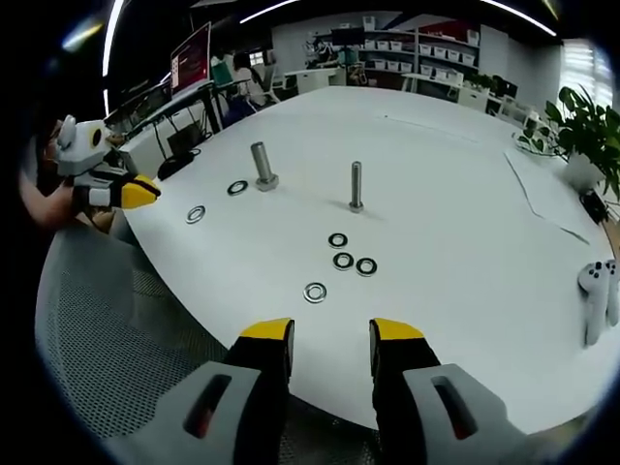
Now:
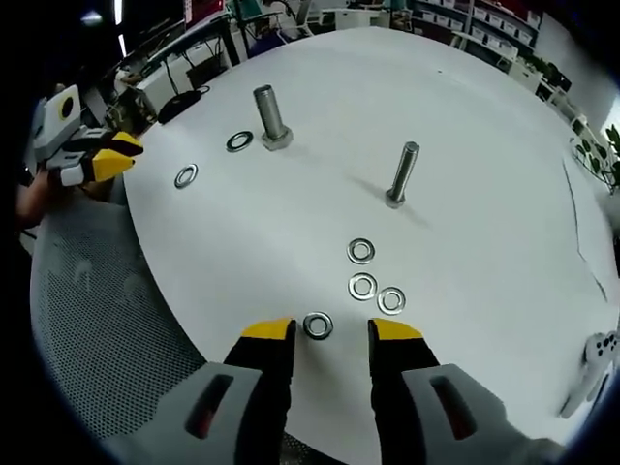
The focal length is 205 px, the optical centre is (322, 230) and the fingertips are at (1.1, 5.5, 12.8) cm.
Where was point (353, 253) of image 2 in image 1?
[332, 243]
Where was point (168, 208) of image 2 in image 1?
[181, 239]
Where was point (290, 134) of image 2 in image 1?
[276, 179]
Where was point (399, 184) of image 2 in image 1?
[355, 193]
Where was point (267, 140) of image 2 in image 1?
[260, 184]
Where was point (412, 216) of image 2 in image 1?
[371, 216]
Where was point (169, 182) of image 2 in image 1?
[180, 220]
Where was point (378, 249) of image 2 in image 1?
[349, 238]
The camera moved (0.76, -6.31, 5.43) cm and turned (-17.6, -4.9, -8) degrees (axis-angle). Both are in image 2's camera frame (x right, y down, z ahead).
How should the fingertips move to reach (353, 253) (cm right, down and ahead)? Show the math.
Match in image 1: (332, 243)
Lens distortion: small
Corrected for the turn = (332, 243) rotated by (17.6, 4.9, 8) degrees = (353, 182)
Shift in y = 182 - 253 = -71 px
Pixels from centre = 182 - 230 = -48 px
Depth = (focal length × move down - pixels from centre × move ahead) / shift = (205 × (-6.31) - (-48) × 5.43) / (-71) = (-1293.55 - (-260.64)) / (-71) = -1032.91 / (-71) = 14.5 cm
Right of the camera = (x - centre x) × depth / focal length = (353 - 322) × 14.5 / 205 = 2.2 cm
Down from the camera = (y - centre y) × depth / focal length = (253 - 230) × 14.5 / 205 = 1.6 cm
Offset = (right, down, depth) - fingertips = (2.2, 1.6, 14.5) - (1.1, 5.5, 12.8) = (1.1, -3.9, 1.7) cm
Between the fingers? no
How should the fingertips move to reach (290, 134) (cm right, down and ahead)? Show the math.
Match in image 1: (276, 179)
Lens distortion: too large to triangulate
Depth ≈ 19.6 cm
Right of the camera ≈ -3.4 cm
Down from the camera ≈ -10.1 cm
Offset = (right, down, depth) - fingertips = (-3.4, -10.1, 19.6) - (1.1, 5.5, 12.8) = (-4.5, -15.6, 6.8) cm
Between the fingers? no
